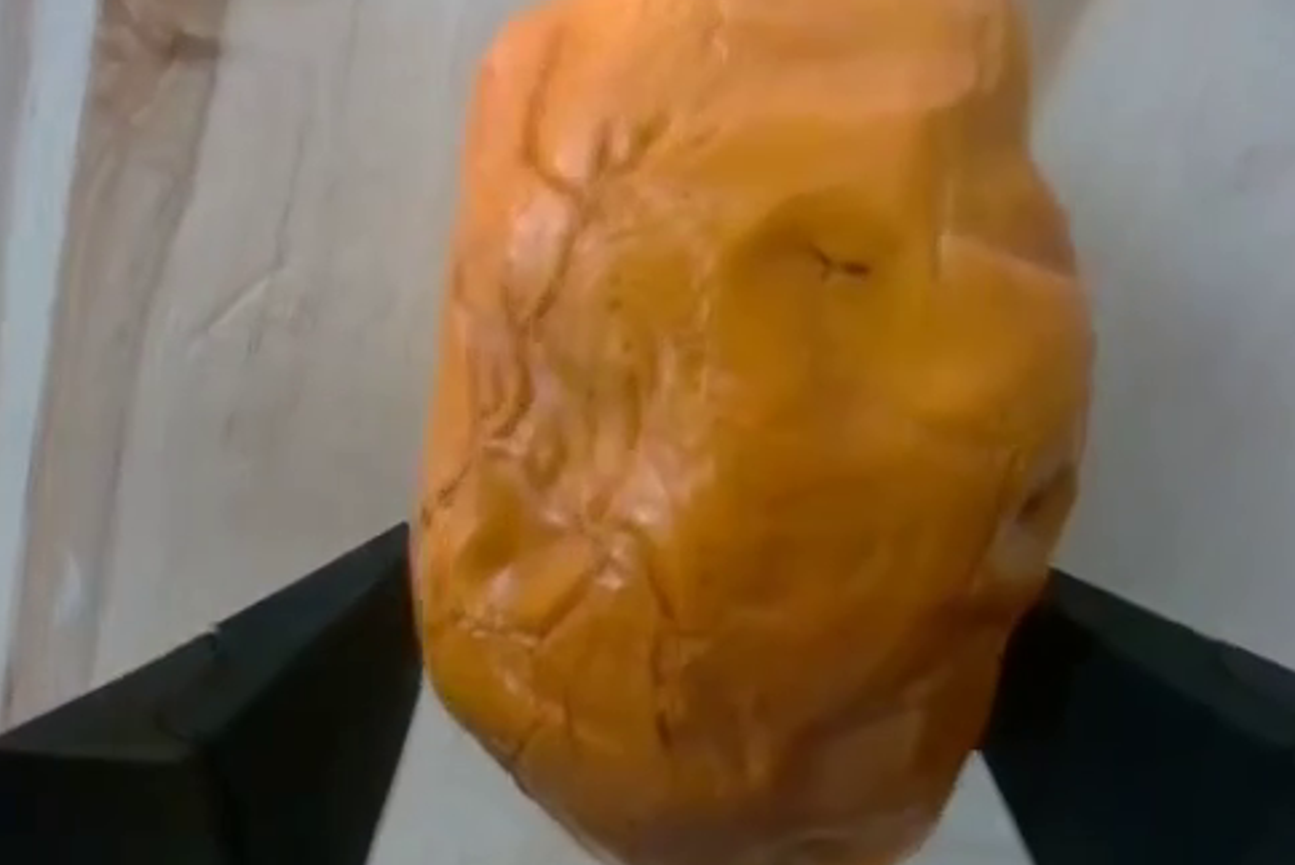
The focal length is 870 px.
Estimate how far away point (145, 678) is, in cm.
6.6
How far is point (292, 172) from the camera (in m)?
0.110
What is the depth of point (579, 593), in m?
0.067
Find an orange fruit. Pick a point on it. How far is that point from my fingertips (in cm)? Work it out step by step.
Where the fingertips would meet: pixel (681, 576), depth: about 11.0 cm
Orange fruit: pixel (750, 419), depth: about 6.2 cm
Ahead = object depth - fingertip depth = 6.2 - 11.0 = -4.8 cm
Right of the fingertips: about 0.0 cm
Down from the fingertips: about -1.9 cm
Total distance = sqrt(ahead^2 + right^2 + down^2) = sqrt((-4.8)^2 + 0.0^2 + (-1.9)^2) = 5.2 cm
